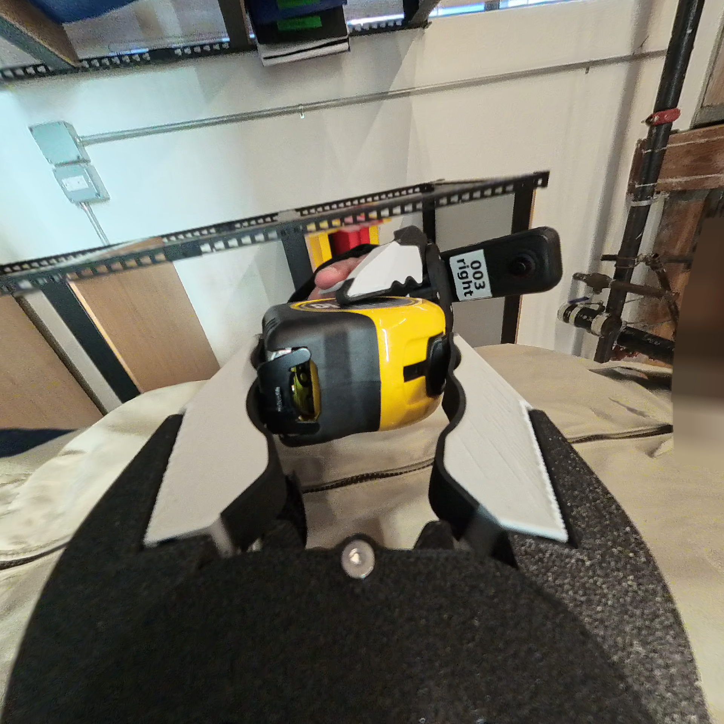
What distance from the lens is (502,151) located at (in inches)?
53.98

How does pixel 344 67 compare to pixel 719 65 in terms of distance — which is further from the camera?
pixel 719 65

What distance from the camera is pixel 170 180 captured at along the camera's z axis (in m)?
1.130

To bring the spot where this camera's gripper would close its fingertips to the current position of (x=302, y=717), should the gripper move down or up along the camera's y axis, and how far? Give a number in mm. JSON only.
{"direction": "down", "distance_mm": 57}

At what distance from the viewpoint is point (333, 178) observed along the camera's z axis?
1255 mm

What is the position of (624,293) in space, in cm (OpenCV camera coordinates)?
(135.9, -35.3, 157.4)

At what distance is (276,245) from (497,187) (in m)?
0.908

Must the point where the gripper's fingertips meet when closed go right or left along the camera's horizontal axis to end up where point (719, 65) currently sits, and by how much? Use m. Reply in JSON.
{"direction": "right", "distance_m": 1.621}

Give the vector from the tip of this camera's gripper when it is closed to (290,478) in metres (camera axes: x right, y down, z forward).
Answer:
(-0.053, 0.101, 0.073)

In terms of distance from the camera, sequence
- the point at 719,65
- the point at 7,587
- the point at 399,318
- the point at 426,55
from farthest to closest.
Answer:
the point at 719,65 > the point at 426,55 > the point at 7,587 > the point at 399,318

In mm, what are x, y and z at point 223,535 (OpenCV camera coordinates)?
(-28, 35, 61)

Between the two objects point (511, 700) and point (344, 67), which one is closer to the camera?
point (511, 700)

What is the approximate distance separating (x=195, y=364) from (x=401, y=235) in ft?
3.998

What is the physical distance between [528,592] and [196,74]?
59.65 inches

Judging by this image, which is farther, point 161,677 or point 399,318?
point 399,318

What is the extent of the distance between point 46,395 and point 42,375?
8.0 centimetres

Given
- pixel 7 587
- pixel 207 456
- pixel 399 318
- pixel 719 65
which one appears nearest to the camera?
pixel 207 456

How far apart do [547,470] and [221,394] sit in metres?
0.091

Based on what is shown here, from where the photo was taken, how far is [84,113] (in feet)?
3.278

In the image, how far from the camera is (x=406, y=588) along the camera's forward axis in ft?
0.157

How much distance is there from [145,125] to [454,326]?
1.388 meters

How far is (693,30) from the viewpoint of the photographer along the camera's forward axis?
1.122 meters

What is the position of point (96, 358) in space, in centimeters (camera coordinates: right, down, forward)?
(-64.5, -0.9, 73.8)

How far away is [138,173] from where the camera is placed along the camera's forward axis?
1100 millimetres

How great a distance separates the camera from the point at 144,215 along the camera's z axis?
1.158 metres

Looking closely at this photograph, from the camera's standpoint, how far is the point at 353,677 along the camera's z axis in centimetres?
4.0

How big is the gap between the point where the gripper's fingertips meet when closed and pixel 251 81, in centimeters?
138.4
